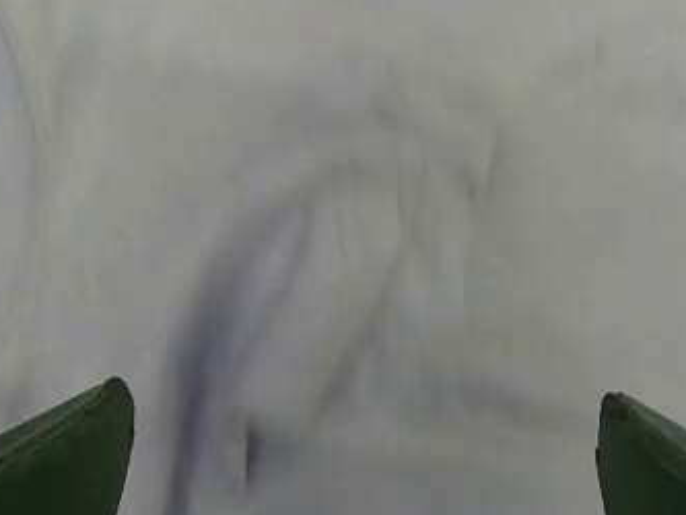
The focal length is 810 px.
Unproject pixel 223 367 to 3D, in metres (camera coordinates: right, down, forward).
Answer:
(-0.039, 0.036, 0.266)

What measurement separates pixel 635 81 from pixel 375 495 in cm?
18.0

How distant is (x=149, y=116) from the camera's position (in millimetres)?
262

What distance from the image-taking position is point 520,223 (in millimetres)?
289

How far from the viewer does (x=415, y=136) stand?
280 millimetres

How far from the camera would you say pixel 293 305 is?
0.27 meters

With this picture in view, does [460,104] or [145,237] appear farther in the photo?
[460,104]

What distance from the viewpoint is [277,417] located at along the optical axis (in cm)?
27.0

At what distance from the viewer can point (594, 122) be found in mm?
295

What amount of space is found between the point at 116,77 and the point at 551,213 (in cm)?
15.5

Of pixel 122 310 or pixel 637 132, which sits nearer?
pixel 122 310

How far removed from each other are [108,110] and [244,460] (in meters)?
0.12

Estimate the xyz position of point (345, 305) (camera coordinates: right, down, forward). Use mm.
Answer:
(1, 17, 275)

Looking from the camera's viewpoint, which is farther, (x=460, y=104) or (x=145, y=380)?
(x=460, y=104)

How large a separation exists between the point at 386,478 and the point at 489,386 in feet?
0.16

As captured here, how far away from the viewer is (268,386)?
0.883 feet

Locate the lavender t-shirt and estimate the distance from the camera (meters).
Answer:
[563,122], 0.293 meters

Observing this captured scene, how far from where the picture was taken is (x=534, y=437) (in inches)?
11.40
